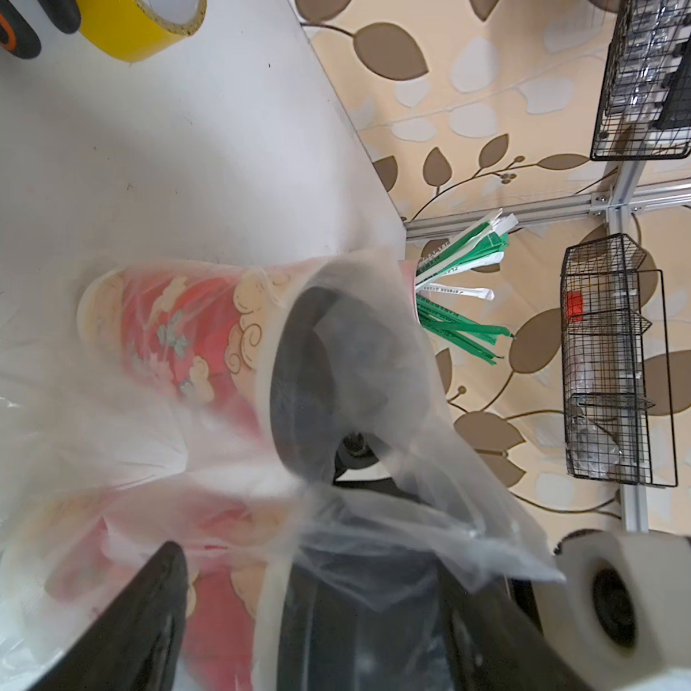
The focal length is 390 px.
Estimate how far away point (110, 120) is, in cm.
25.1
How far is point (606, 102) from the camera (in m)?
0.381
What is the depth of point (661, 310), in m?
0.683
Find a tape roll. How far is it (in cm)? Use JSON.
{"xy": [129, 27], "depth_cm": 22.9}
